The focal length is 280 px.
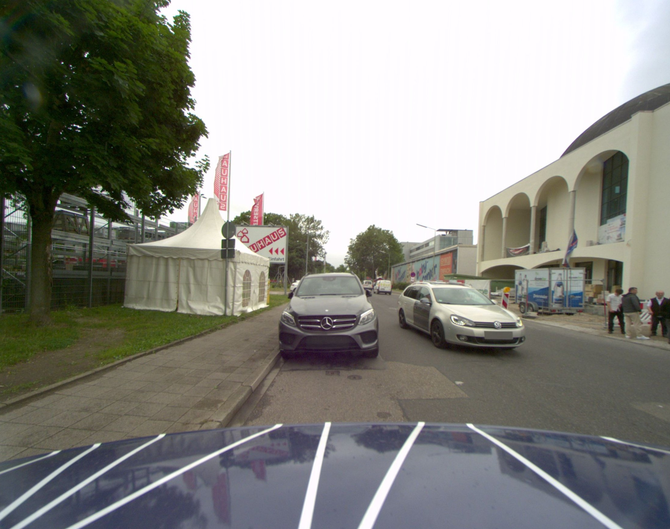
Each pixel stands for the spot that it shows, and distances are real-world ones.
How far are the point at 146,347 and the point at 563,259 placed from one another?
2719 centimetres

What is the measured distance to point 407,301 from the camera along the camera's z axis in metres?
8.68

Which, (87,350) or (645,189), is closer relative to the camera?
(87,350)

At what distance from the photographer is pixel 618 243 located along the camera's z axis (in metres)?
17.5

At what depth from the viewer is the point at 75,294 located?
883 centimetres

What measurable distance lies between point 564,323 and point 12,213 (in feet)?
68.2

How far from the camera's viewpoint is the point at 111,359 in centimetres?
460

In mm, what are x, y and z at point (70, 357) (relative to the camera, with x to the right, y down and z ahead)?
(-4814, 1691, 4786)

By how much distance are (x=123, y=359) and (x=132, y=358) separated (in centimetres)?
12

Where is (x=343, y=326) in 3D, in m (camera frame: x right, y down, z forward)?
(0.13, 1.09, 4.75)

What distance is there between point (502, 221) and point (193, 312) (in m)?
35.7

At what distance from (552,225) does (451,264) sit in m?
17.4

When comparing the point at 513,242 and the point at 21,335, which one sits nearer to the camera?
the point at 21,335

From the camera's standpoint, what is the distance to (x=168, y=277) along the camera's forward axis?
956 centimetres

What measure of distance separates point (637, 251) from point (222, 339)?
74.0 ft

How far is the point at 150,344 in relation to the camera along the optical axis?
5.61 m

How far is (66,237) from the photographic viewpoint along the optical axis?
892 cm

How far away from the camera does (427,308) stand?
23.0ft

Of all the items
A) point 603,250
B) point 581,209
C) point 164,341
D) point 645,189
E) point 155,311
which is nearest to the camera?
point 164,341

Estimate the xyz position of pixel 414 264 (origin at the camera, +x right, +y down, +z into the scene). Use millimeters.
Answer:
(18016, 42, 63824)

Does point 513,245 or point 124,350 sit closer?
point 124,350

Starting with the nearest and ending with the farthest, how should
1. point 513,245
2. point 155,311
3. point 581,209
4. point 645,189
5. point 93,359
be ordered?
point 93,359, point 155,311, point 645,189, point 581,209, point 513,245

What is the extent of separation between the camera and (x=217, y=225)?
37.3ft
